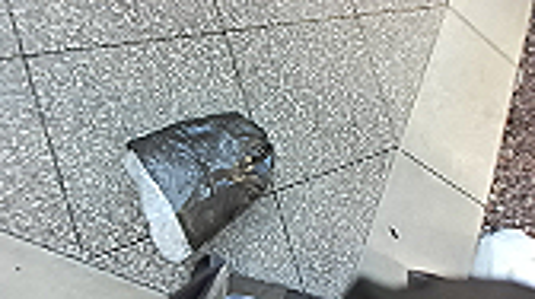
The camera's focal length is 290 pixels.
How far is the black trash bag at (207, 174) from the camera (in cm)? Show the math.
Actual size ≈ 28.2 cm
Opposite edges: (182, 123), (230, 220)
Size in the image = sqrt((230 - 182)^2 + (220 - 123)^2) = 108 px
Depth = focal length * actual size / size in the image = 290 * 28.2 / 108 = 75.7 cm
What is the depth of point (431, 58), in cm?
134.2
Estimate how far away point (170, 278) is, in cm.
79.4
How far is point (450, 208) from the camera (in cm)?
125.7
